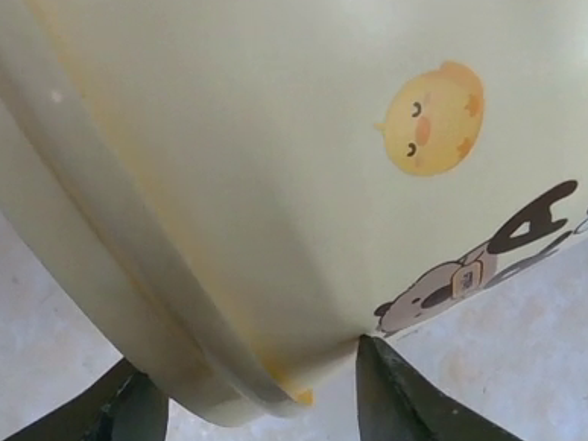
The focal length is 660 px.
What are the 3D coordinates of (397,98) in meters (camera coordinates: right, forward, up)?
(0.016, 0.102, 0.018)

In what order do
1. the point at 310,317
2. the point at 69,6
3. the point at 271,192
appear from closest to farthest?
the point at 69,6 < the point at 271,192 < the point at 310,317

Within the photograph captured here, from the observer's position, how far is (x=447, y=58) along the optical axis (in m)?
0.10

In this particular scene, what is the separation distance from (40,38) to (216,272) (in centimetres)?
4.5

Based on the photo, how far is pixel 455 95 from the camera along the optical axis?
10.6 cm

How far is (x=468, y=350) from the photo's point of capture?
1.262 feet

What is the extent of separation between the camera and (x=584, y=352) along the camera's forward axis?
0.42 metres

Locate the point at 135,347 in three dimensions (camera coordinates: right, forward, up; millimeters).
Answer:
(-26, 104, -20)

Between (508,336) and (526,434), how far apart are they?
0.211 ft

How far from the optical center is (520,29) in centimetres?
10.4

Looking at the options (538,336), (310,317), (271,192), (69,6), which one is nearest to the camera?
(69,6)

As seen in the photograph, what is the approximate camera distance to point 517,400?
39.8 cm

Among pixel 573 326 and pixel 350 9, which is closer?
pixel 350 9

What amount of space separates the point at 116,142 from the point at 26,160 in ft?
0.04

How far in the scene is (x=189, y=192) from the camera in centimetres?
9.5

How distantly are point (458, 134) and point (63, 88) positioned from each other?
6.4 cm

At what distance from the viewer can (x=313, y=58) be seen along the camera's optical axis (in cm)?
9.2

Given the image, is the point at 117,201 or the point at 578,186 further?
the point at 578,186

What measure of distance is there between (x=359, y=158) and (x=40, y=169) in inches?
1.90

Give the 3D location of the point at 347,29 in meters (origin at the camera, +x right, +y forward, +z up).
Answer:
(0.007, 0.092, 0.026)

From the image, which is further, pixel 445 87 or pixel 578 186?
pixel 578 186

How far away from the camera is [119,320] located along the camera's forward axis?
0.10 metres
